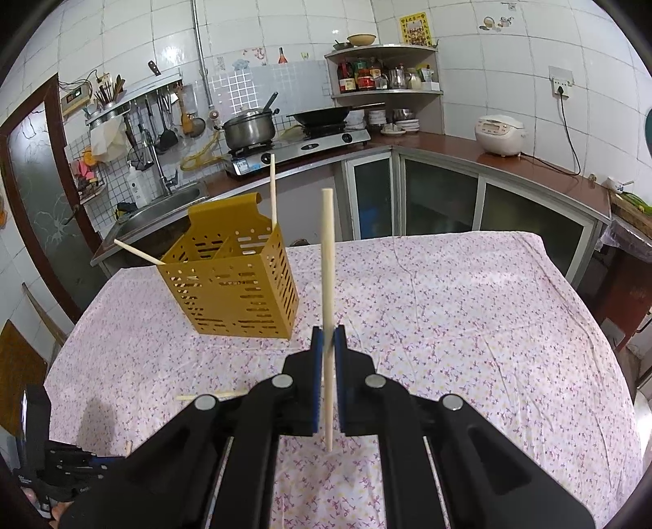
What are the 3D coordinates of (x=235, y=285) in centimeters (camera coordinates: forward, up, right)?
(26.6, -2.0, -10.2)

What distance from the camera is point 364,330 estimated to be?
30.5 cm

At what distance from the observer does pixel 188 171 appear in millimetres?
1201

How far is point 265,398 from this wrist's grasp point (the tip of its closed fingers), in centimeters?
6.2

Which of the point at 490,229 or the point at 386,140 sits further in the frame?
the point at 386,140

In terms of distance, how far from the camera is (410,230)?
1443mm

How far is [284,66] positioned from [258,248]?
153.1cm

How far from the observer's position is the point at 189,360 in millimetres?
294

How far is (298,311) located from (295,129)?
1.398 meters

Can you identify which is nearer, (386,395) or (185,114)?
(386,395)

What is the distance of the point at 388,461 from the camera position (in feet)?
0.153

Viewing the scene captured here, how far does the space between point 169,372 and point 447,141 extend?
1.571m

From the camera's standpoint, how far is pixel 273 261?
27.4 cm

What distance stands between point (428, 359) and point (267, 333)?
20.1 centimetres

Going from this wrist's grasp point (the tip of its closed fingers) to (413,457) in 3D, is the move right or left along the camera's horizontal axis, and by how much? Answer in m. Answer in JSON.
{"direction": "right", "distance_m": 0.020}

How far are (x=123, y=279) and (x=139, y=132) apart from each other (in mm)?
1032

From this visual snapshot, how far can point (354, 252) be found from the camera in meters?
0.437

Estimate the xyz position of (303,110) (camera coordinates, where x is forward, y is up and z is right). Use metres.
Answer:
(1.420, 1.039, -0.154)

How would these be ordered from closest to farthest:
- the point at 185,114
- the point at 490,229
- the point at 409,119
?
the point at 490,229, the point at 185,114, the point at 409,119

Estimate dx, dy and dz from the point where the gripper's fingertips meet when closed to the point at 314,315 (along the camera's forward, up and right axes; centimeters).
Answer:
(20.9, -3.0, -1.7)

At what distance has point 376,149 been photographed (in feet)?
3.788

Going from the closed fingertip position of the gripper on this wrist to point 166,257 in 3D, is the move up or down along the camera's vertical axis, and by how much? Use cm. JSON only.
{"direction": "up", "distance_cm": 4.9}

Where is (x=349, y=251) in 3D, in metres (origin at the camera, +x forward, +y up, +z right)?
(0.443, 0.028, 0.039)

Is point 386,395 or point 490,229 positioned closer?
point 386,395

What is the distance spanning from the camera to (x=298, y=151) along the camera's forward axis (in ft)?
3.389

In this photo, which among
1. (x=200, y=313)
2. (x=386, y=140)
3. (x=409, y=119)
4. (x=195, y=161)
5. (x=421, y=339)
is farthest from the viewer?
(x=409, y=119)

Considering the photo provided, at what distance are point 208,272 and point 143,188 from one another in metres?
1.296
